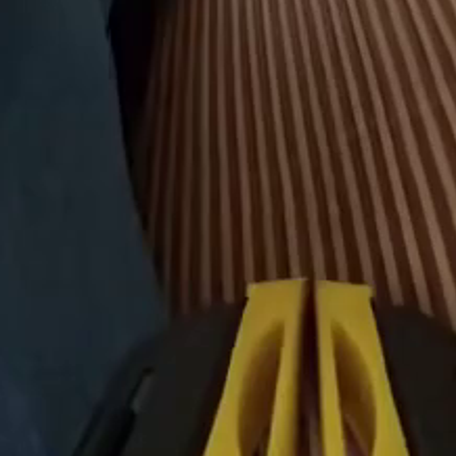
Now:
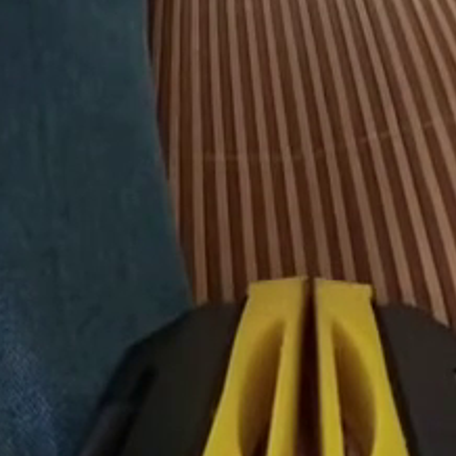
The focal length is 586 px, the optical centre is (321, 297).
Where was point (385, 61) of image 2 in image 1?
[390, 44]
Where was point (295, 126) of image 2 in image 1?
[309, 135]
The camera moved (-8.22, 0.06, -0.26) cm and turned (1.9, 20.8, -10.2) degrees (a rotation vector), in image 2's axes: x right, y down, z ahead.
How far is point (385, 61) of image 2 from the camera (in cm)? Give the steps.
Same point in image 1: (390, 44)
Lens distortion: too large to triangulate
Depth by eye: about 29.6 cm
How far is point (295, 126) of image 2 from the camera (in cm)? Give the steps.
Same point in image 1: (309, 135)
Lens distortion: small
With the camera's turn undone = (309, 135) rotated by (-1.9, -20.8, 10.2) degrees = (117, 126)
Disparity in x = 117 - 295 = -178 px
Pixels from centre = 117 - 321 = -204 px
Depth = (focal length * move right - pixels from centre * move ahead) / disparity = (586 * (-8.22) - (-204) * (-0.26)) / (-178) = (-4816.92 - 53.04) / (-178) = -4869.96 / (-178) = 27.4 cm
